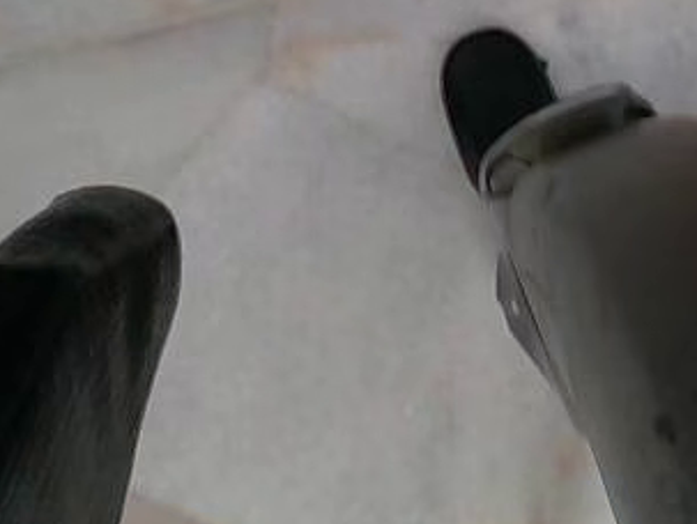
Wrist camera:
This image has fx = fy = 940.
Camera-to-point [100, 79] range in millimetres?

About 631 mm

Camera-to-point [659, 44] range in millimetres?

About 585 mm

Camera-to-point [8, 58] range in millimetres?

About 635 mm

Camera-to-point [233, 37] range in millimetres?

About 614 mm

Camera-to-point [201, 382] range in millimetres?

About 672 mm

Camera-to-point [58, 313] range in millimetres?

About 73 mm

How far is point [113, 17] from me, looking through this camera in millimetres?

About 620 mm

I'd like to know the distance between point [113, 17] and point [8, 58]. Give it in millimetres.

About 78 mm

